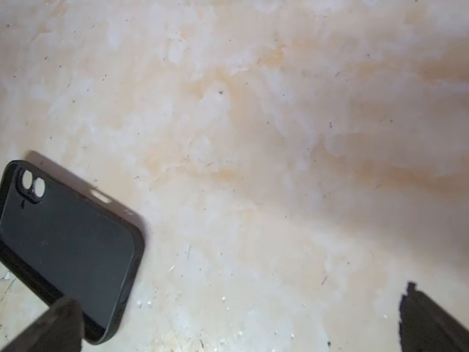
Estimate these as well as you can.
Operator: If you swept your gaze across the photo from one side edge to the other, which edge, left or right, should you start from to reach the black phone case at pixel (41, 218) as late as possible?
Robot: right
Operator: Does a rightward nudge carry the black phone case at pixel (41, 218) toward the centre or away from the centre of the image?
Robot: toward the centre
